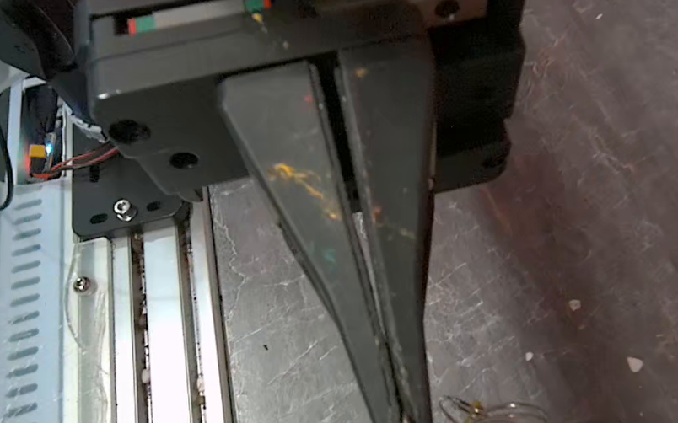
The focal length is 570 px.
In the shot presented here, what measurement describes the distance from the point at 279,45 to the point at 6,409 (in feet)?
1.040

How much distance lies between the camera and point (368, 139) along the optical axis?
0.410 feet

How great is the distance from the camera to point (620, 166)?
370 mm

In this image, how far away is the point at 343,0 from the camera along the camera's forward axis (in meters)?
0.139

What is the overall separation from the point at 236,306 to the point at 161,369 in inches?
2.13

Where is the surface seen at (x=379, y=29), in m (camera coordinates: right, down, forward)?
(0.011, -0.038, 0.133)

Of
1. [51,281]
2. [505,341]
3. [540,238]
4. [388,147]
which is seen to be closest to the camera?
[388,147]

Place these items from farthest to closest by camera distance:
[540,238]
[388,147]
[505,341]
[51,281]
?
[51,281], [540,238], [505,341], [388,147]

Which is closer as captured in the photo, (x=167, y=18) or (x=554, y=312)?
(x=167, y=18)

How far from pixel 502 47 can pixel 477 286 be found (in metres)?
0.221

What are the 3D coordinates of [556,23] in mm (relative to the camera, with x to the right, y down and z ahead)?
(174, -139, 439)

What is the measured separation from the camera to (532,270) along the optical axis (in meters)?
0.345

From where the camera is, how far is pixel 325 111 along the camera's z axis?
0.128m

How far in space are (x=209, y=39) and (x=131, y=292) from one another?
27.9 centimetres

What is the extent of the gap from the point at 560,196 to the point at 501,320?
9.4 centimetres

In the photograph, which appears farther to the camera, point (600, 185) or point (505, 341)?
point (600, 185)

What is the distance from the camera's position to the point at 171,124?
0.141 metres

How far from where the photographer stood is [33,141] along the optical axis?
17.81 inches

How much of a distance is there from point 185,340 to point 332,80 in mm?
265

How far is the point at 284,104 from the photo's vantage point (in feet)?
0.421

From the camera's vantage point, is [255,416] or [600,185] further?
[600,185]

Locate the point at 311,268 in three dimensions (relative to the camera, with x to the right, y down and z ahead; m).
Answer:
(-0.005, 0.011, 0.121)

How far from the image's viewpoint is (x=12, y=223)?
42.1 centimetres
